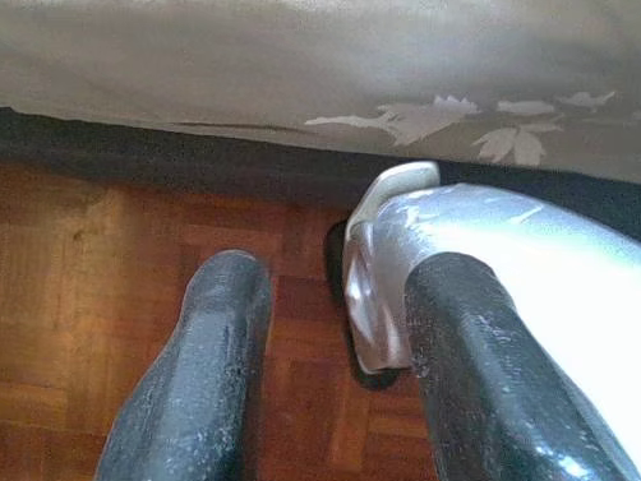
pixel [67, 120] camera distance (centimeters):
33.9
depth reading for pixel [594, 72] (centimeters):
21.8
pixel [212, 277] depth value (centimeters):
8.7
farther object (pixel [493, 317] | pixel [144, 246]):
pixel [144, 246]
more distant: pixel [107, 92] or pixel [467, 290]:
pixel [107, 92]
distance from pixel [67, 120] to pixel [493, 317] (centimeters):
34.3
